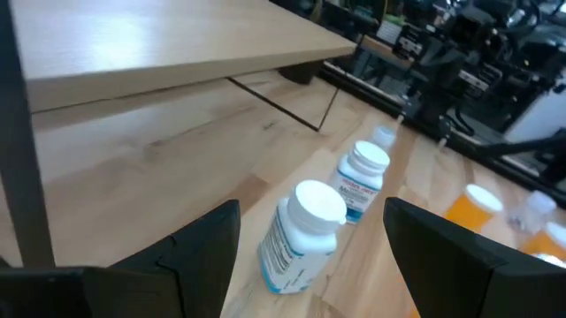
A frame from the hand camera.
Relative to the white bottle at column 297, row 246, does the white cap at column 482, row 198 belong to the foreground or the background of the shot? the background
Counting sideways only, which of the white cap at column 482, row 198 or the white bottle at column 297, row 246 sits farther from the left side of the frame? the white cap
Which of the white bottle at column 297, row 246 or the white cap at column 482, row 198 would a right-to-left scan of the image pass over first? the white cap
